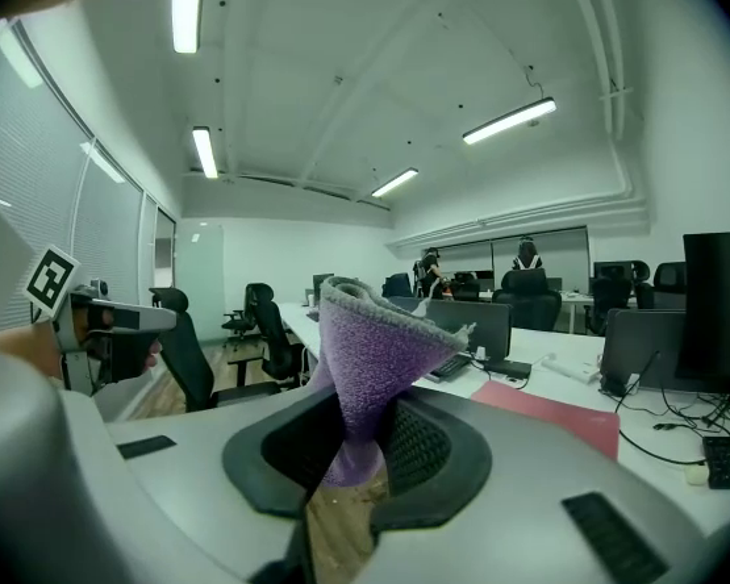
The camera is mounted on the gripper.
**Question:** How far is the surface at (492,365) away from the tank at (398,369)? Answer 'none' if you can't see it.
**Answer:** none

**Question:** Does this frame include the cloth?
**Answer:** Yes.

